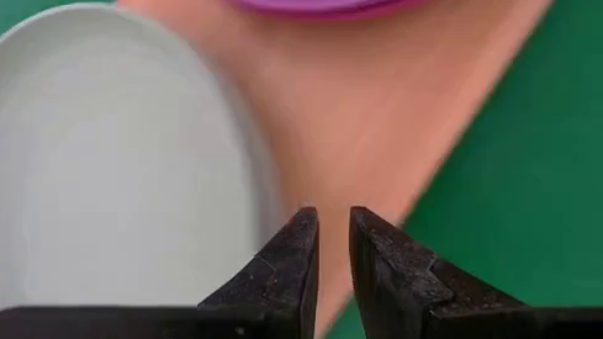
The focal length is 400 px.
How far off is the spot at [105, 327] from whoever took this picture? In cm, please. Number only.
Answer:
3.5
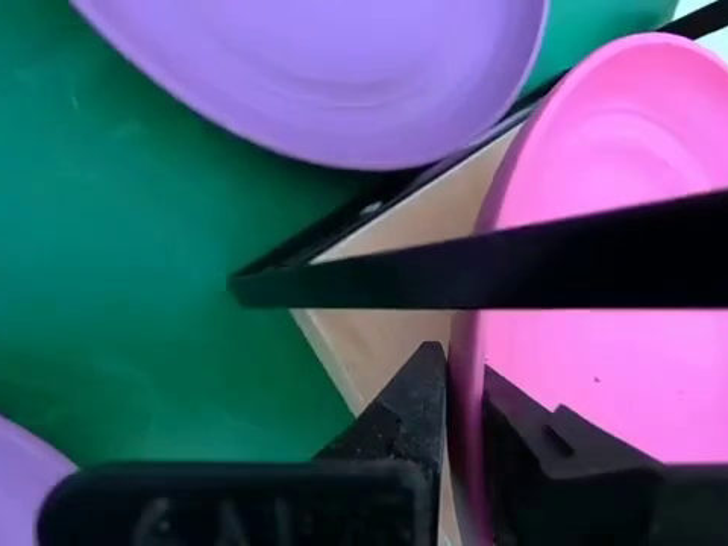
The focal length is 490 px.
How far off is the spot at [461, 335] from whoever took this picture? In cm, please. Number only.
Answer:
9.2
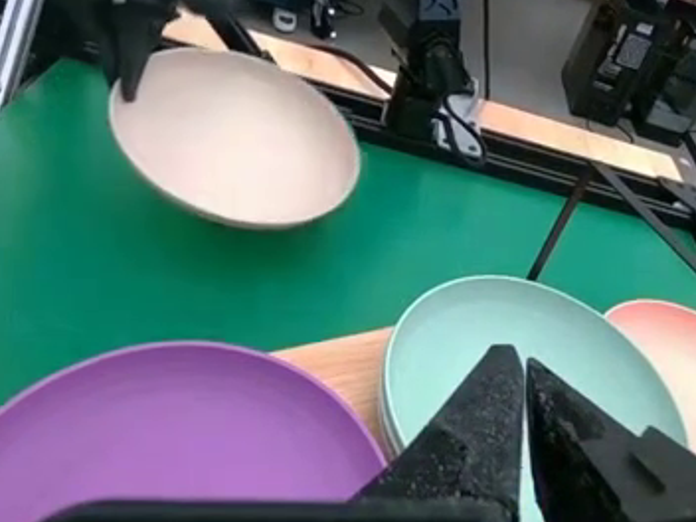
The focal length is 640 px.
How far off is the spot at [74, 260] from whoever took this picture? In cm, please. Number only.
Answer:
48.5
